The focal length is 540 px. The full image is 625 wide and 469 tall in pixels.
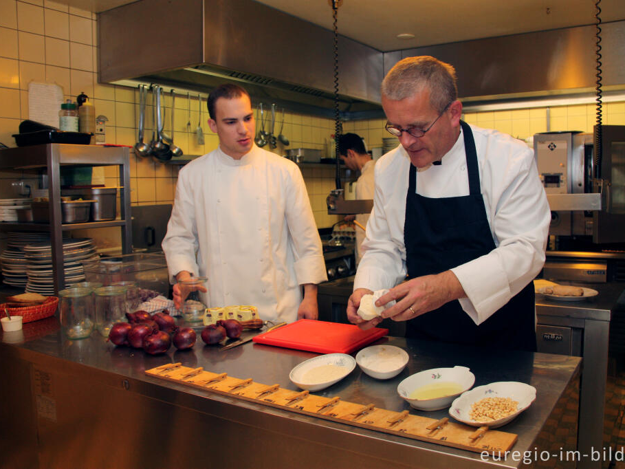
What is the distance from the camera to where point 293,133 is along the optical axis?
5.53 meters

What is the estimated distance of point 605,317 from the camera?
264 cm

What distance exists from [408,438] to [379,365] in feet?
1.30

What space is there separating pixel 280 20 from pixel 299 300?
2.28 metres

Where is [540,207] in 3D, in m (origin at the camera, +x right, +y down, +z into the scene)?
(0.73, -0.09, 1.75)

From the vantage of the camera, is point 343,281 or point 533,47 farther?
point 533,47

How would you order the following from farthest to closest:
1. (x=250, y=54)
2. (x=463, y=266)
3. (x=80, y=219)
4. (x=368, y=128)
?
1. (x=368, y=128)
2. (x=250, y=54)
3. (x=80, y=219)
4. (x=463, y=266)

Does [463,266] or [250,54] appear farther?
[250,54]

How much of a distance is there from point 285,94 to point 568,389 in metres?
3.79

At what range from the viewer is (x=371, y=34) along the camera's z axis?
476 centimetres

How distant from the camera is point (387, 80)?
1.68 metres

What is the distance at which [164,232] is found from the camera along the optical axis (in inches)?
161

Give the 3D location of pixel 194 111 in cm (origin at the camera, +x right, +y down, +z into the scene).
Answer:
(-96, -100, 438)

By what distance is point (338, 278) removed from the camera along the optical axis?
4.64m

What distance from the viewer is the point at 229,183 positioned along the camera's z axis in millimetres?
2733

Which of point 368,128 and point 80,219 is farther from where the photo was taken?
point 368,128

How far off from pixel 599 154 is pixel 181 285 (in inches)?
92.8

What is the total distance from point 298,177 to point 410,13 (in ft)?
7.01

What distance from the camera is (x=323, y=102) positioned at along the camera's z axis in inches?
209

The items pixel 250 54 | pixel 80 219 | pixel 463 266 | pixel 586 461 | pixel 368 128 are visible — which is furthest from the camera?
pixel 368 128

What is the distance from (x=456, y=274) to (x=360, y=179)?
3.14 metres

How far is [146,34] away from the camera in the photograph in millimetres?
3579

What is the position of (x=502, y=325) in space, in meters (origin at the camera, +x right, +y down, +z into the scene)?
(0.66, 0.32, 1.90)
